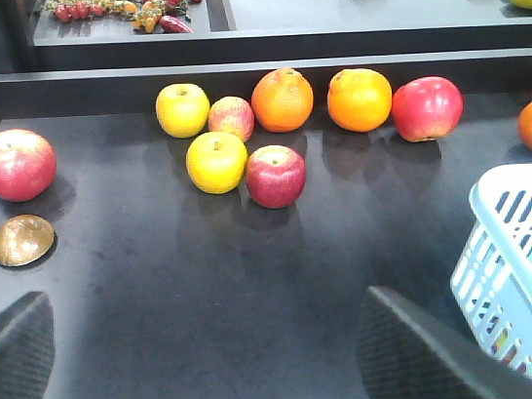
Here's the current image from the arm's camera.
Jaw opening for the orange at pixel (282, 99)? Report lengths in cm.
8.6 centimetres
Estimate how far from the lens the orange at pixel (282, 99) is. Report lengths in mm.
694 millimetres
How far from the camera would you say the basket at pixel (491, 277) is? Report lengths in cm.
43.8 centimetres
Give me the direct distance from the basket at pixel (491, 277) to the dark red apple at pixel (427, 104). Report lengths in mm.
308 millimetres
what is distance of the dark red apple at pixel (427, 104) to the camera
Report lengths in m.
0.668 metres
